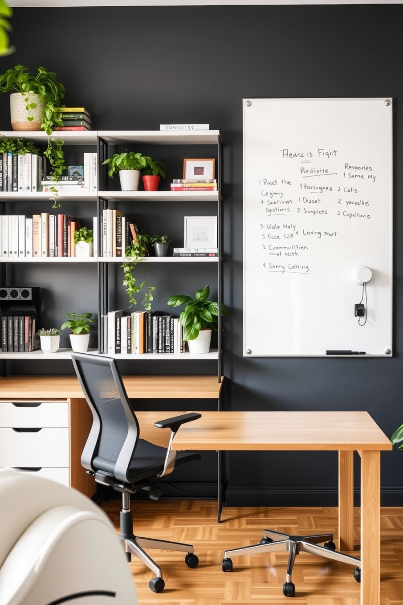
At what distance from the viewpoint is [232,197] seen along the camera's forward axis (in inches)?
149

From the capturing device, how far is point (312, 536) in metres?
2.87

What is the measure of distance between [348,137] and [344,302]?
3.41ft

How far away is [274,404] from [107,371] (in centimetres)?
148

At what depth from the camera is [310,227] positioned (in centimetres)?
376

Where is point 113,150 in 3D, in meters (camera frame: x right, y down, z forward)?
(-0.57, -0.98, 3.82)

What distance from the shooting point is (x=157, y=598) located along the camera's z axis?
8.55 ft

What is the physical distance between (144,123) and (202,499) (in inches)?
96.7

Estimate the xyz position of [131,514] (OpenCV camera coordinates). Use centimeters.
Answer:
(-34, 104, 291)

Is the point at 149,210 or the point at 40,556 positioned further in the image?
the point at 149,210

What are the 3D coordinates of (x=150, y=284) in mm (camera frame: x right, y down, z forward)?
(-330, -120, 3849)

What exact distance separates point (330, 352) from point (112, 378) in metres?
1.62

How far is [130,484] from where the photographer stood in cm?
274

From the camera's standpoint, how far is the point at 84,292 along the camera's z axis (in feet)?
12.7

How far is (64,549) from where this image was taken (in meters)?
1.05

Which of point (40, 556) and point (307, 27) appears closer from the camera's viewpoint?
point (40, 556)

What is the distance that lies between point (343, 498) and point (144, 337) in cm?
145

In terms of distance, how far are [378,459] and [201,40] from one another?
2777mm

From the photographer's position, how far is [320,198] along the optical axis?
3.75m

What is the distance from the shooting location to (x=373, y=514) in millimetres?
2385
